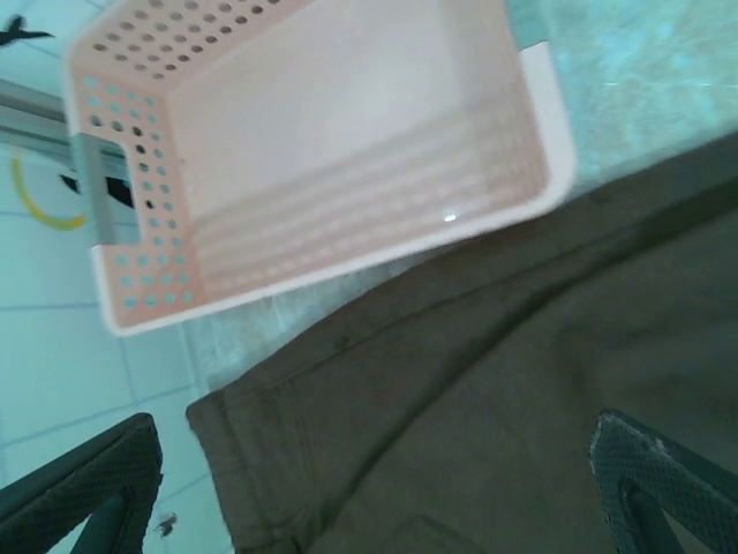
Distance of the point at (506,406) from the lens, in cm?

Roughly 26.6 cm.

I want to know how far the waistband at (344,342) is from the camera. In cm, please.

Somewhere near 30.9 cm.

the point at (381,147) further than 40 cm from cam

no

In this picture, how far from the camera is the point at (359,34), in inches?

The point at (359,34) sits about 11.7 in away.

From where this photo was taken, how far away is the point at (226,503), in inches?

The camera is 13.5 in from the point at (226,503).

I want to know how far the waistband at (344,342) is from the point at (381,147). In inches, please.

About 5.2 in, straight-line.

